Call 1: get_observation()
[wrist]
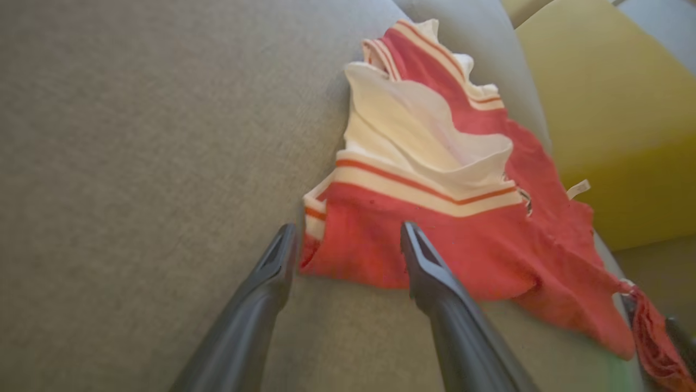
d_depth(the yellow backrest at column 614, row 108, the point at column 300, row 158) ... 0.529 meters
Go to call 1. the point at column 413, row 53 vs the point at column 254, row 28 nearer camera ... The point at column 254, row 28
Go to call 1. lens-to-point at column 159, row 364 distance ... 0.084 meters
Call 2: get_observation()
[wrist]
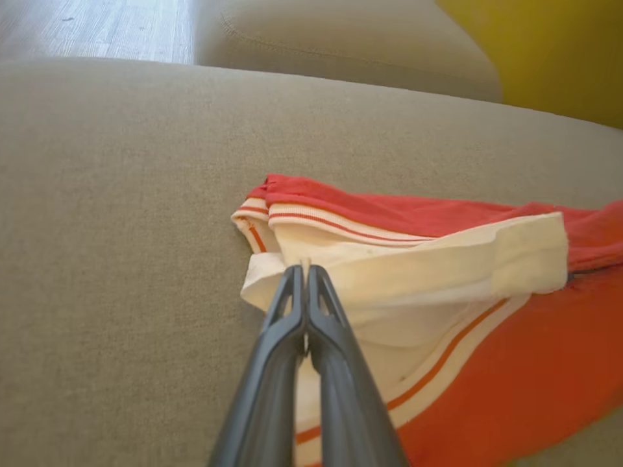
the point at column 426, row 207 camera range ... 0.214 meters
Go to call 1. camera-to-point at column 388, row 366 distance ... 0.129 meters
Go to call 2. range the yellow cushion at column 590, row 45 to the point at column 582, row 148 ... 0.334 meters
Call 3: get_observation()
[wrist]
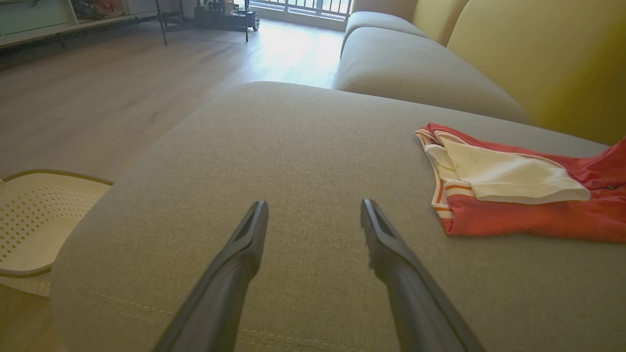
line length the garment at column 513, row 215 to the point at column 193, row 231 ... 0.304 meters
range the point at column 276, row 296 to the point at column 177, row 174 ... 0.169 meters
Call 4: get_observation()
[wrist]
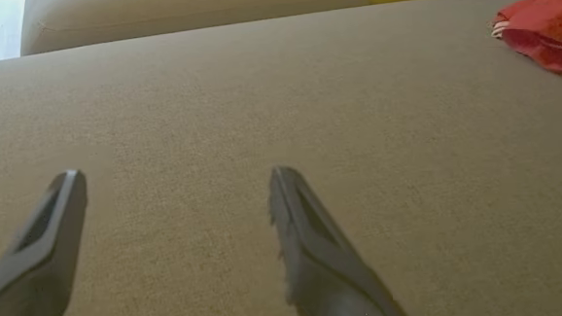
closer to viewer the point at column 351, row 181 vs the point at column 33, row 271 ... The point at column 33, row 271
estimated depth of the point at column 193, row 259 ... 0.249 meters
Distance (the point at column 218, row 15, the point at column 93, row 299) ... 0.566 meters
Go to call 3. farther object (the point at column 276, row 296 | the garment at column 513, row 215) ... The garment at column 513, row 215
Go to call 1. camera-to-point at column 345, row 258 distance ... 0.115 meters
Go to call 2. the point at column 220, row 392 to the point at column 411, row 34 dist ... 0.645 meters
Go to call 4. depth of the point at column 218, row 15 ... 0.711 meters
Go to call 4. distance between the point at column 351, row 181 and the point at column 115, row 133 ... 0.163 meters
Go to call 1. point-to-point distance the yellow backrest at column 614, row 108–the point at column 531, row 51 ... 0.570 meters
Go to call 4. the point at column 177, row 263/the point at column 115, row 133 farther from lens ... The point at column 115, row 133
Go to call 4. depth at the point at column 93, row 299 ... 0.223 meters
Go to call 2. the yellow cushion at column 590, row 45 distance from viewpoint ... 0.560 meters
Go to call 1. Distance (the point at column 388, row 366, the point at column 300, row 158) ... 0.112 meters
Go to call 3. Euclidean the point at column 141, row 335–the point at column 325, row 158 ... 0.235 meters
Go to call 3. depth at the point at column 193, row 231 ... 0.207 meters
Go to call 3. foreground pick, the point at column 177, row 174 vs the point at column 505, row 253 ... The point at column 505, row 253
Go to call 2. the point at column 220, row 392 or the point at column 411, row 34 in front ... The point at column 220, row 392
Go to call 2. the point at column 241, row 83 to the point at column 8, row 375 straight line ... 0.274 meters
